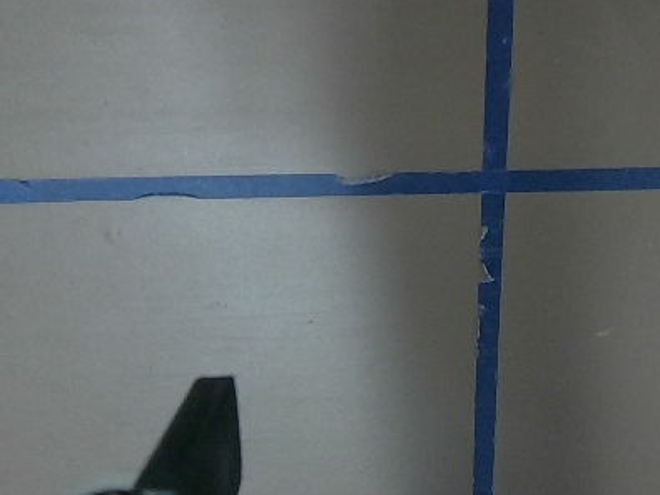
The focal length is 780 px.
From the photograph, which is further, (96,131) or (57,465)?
(57,465)

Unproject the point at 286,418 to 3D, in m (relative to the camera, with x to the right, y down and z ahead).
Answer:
(-0.019, 0.079, 0.369)

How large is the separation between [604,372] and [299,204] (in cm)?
15.7

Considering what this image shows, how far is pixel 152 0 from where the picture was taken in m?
0.293

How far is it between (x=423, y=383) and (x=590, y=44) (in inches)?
6.52

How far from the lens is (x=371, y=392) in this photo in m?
0.360

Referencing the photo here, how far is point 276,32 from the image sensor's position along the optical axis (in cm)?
29.4

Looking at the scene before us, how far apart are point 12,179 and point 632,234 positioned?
0.836 feet

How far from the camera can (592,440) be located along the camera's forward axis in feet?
1.196

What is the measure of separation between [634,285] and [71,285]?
0.790ft

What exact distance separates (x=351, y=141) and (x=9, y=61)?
133mm

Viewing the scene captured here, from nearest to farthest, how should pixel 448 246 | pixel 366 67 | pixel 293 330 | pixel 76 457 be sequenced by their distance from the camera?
pixel 366 67 < pixel 448 246 < pixel 293 330 < pixel 76 457

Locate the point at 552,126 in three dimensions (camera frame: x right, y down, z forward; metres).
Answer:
(0.088, -0.048, 0.301)

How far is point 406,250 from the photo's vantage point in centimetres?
32.8

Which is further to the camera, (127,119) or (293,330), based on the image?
(293,330)

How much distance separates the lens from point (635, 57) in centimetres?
28.7

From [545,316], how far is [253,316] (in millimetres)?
128

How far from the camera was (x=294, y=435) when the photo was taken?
0.373 m

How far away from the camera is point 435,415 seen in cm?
36.4

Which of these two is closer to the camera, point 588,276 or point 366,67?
point 366,67

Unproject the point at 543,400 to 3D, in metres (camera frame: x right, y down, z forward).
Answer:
(0.098, 0.071, 0.357)

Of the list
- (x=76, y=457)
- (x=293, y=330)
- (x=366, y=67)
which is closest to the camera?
(x=366, y=67)

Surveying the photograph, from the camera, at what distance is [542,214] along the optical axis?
31.8 centimetres
